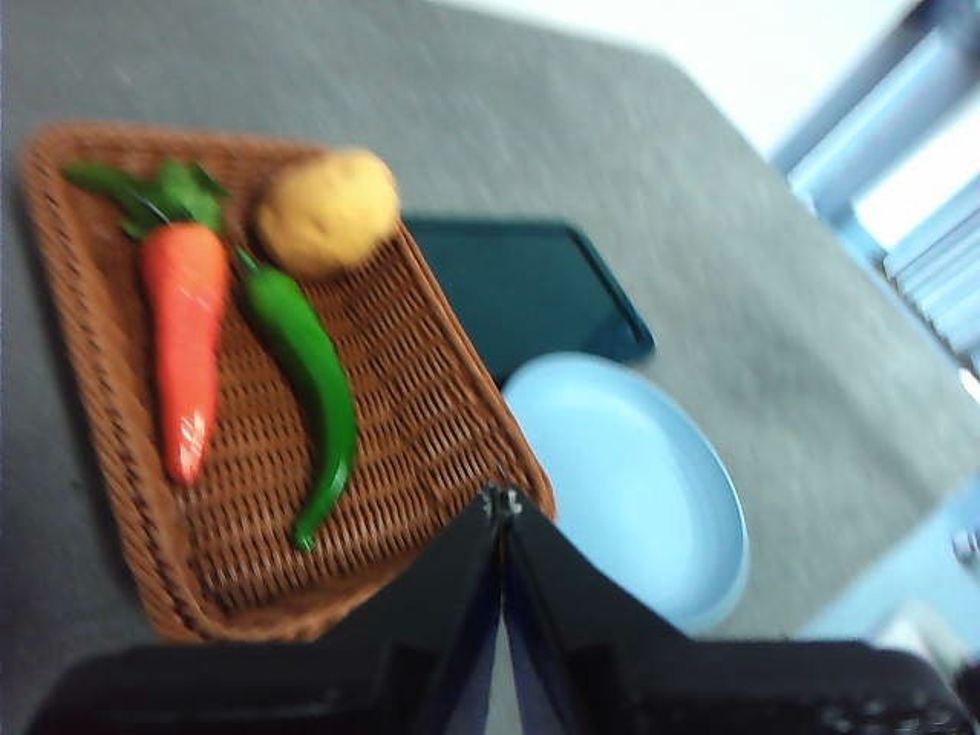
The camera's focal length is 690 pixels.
> Versus the orange-red vegetable, is the wicker basket @ (421,375) further right or further left in the image?
A. left
B. right
B.
> Looking at the picture, are the fingertips to the right or to the left of the pepper?
A. right
B. left
A.
> The tan potato doesn't move. Which direction in the frame, up or down, does the pepper have to travel to reach it?
A. up
B. down
A.
